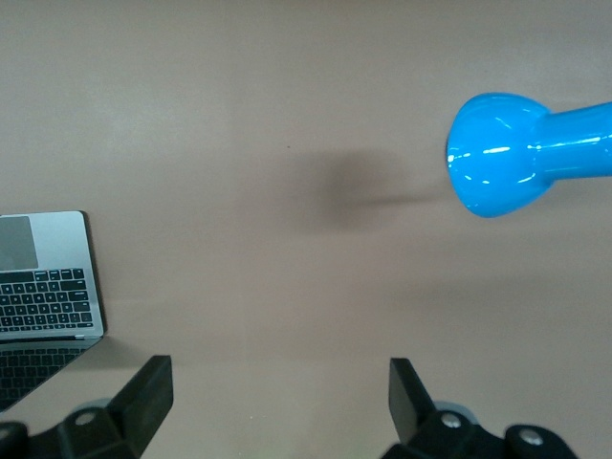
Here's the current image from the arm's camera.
Operator: Give the depth of the point at column 516, row 443 relative to the camera. [millimeters]
Robot: approximately 93 millimeters
Operator: Give the depth of the point at column 260, row 15 relative to the camera. [millimeters]
Robot: approximately 528 millimeters
Operator: Give the depth of the point at column 448, row 209 relative to the camera. [millimeters]
Robot: approximately 576 millimeters
